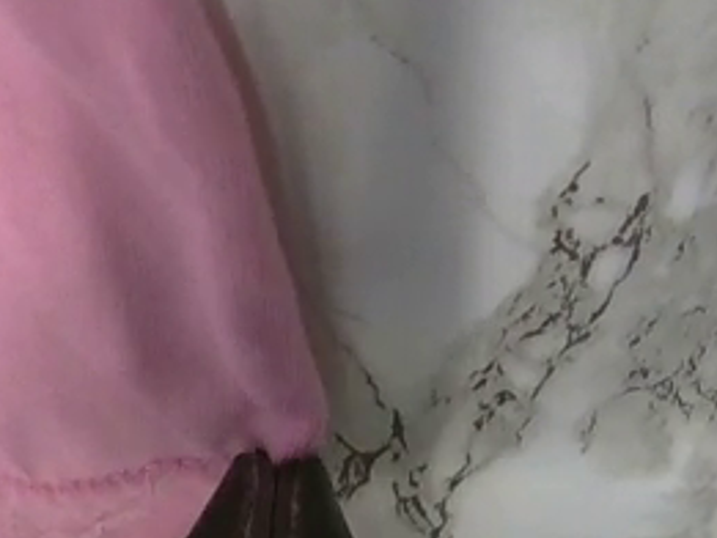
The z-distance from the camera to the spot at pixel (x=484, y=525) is 16.6cm.
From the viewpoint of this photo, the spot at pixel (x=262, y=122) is 10.6cm away.
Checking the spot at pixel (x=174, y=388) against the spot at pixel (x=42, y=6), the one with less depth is the spot at pixel (x=42, y=6).
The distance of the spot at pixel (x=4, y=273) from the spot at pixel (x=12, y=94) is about 2.6cm.
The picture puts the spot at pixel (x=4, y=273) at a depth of 12.1cm.
